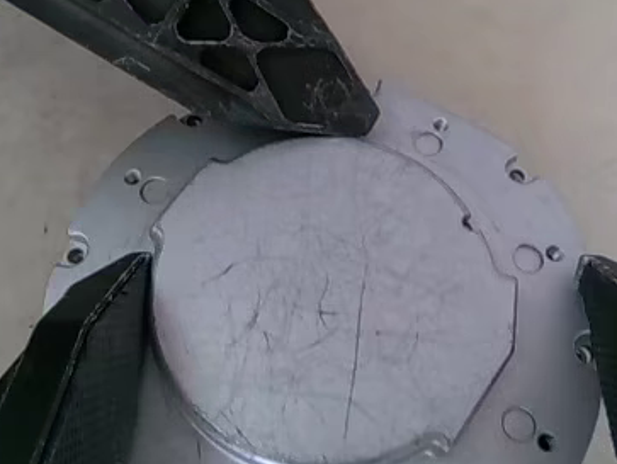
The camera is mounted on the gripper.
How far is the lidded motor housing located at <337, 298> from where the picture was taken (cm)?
About 9.9 cm from the camera.

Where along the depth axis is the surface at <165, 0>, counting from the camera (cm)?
9.7 cm or so.

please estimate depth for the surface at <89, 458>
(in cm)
About 7.4 cm from the camera.

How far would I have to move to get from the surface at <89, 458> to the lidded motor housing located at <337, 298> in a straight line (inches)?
Somewhere around 1.6 in.

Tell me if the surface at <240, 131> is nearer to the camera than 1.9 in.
No

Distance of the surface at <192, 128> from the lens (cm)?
Around 11.3 cm.

